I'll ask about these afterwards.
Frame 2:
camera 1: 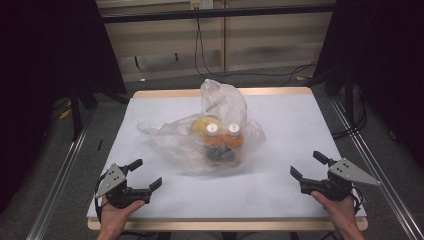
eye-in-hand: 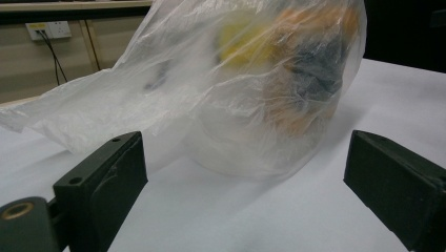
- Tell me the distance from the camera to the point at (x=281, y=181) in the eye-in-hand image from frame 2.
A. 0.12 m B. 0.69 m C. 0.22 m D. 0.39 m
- C
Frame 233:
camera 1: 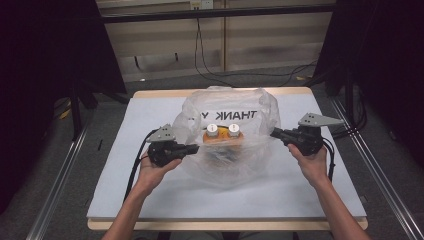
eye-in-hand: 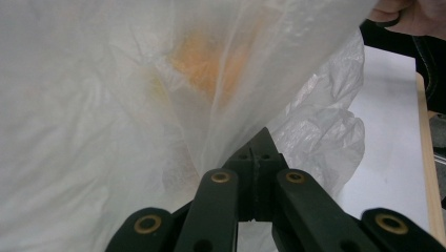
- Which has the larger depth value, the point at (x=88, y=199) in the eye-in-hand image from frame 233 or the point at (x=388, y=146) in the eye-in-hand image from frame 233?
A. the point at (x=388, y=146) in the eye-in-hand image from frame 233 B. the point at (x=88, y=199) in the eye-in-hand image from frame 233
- A
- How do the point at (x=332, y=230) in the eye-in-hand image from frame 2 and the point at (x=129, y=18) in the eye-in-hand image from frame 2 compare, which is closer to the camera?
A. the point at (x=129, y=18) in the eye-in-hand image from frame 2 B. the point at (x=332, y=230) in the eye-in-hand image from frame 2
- B
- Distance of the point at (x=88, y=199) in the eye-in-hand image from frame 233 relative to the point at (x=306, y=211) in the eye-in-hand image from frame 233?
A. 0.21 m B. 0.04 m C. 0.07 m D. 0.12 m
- A
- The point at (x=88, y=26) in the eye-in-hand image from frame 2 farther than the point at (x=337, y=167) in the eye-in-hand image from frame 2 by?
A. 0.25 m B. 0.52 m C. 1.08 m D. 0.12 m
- C
